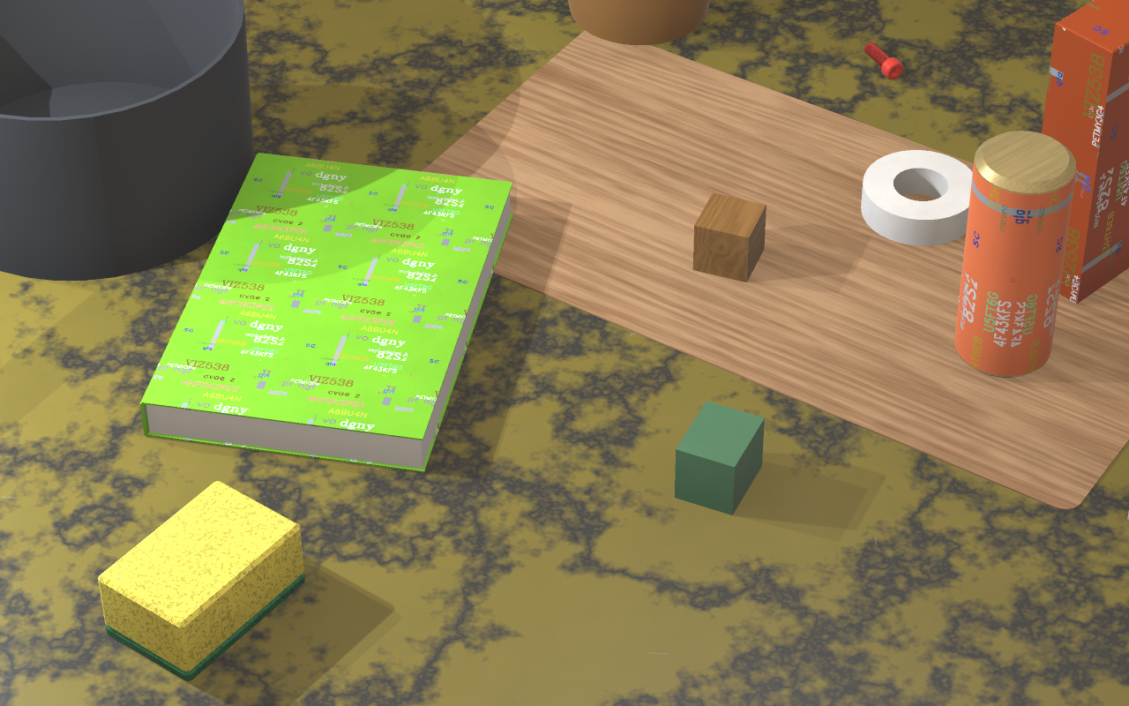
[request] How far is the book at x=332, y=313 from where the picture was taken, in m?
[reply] 1.57 metres.
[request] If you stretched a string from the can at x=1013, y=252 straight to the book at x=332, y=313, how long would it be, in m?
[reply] 0.37 metres.
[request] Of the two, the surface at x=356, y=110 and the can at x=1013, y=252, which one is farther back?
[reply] The surface at x=356, y=110.
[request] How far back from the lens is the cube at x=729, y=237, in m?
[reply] 1.61 metres.
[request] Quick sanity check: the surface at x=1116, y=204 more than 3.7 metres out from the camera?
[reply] No.
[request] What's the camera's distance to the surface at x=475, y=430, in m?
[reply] 1.53 metres.
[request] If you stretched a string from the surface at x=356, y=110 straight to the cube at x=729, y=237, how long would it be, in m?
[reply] 0.28 metres.
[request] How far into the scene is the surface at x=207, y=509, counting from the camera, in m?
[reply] 1.43 metres.
